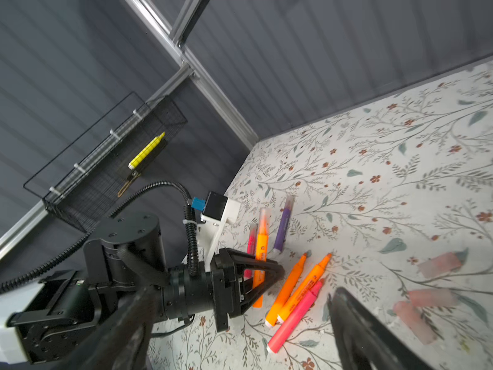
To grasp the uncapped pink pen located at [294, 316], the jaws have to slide right.
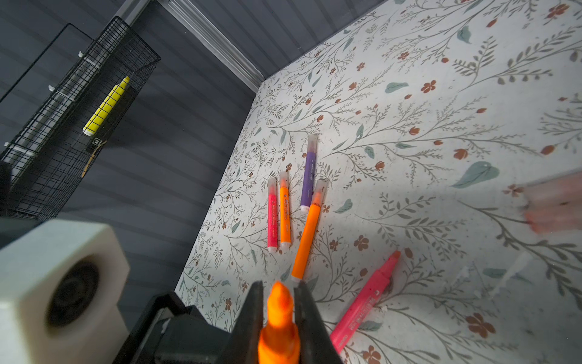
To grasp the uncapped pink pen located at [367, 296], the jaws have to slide right.
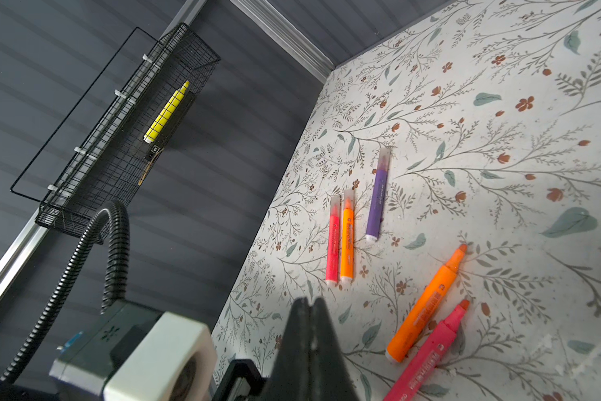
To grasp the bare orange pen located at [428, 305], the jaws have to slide right.
